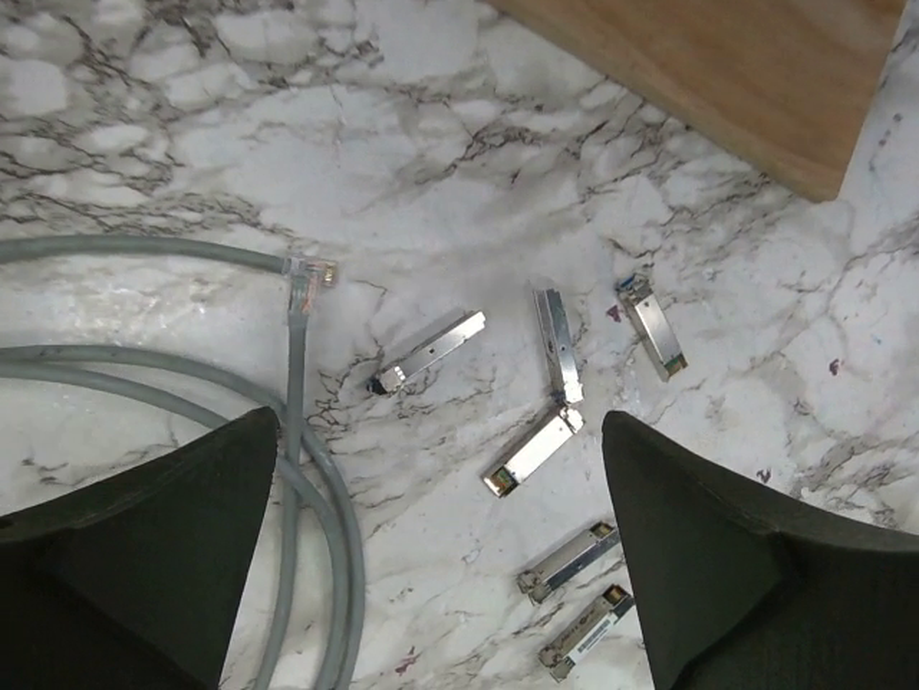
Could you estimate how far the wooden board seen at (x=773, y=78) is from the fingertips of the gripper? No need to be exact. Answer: 11in
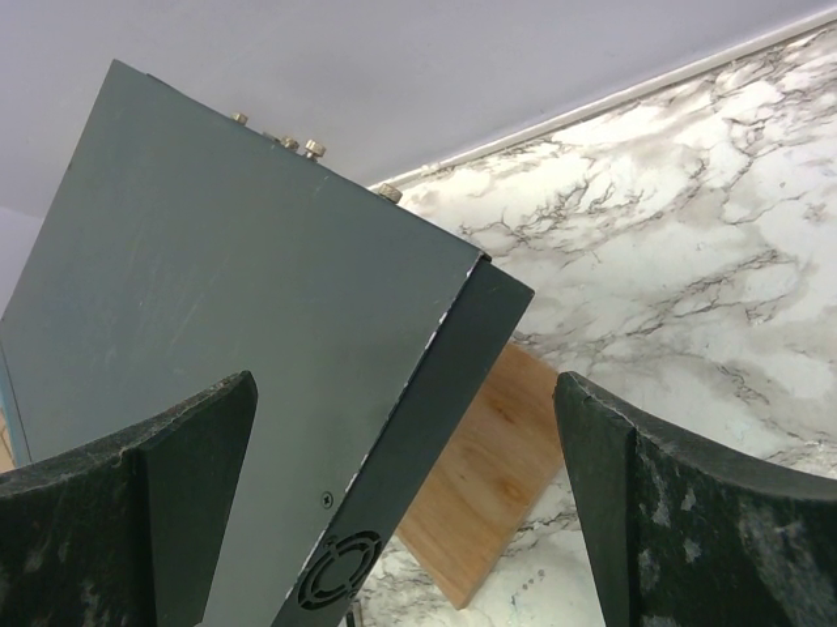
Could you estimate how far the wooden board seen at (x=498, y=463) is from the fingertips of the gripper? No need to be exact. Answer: 13in
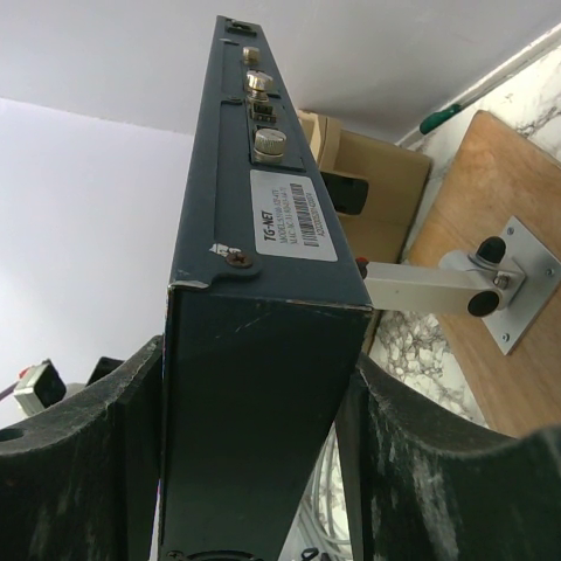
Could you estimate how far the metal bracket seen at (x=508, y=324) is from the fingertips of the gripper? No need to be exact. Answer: 14in
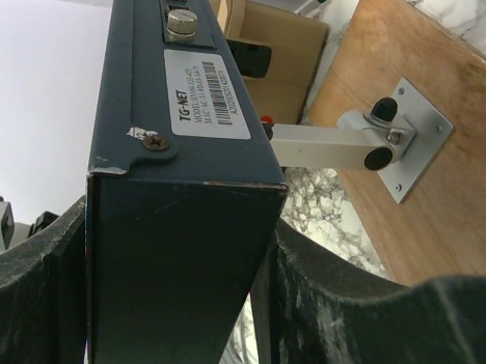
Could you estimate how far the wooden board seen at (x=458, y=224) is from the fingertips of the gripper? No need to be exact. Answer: 12in
